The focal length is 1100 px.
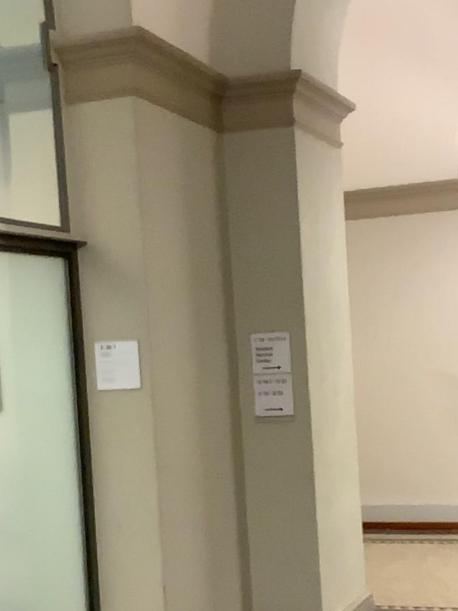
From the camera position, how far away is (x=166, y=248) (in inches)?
193

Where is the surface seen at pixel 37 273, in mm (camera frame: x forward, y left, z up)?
(4561, 780, 127)

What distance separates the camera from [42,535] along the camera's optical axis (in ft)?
14.7

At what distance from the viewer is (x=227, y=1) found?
16.4 feet

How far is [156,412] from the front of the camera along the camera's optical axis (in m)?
4.76

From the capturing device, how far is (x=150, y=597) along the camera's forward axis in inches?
182

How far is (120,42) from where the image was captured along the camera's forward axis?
15.8 feet

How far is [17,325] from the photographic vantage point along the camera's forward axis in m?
4.39

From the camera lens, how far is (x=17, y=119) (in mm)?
4925

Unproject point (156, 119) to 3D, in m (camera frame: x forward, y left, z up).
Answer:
(4.94, 0.32, 0.82)

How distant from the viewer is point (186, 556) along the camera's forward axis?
15.7 feet
